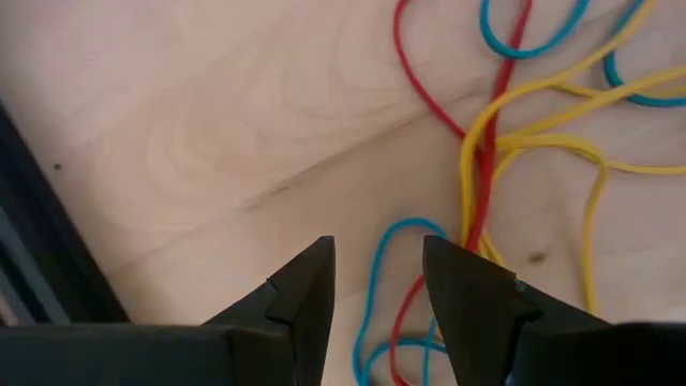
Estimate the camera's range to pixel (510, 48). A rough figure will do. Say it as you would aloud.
Four inches
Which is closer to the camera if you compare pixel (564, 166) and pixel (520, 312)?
Pixel (520, 312)
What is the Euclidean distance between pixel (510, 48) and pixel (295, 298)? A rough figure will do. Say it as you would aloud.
Four inches
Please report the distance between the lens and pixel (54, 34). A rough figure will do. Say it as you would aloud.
Five inches
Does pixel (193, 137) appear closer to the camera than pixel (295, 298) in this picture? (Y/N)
N
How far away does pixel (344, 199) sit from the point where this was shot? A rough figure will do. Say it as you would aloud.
Five inches
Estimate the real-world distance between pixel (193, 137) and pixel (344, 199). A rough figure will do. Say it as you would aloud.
Two inches
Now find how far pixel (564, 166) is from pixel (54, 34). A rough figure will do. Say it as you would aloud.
Seven inches
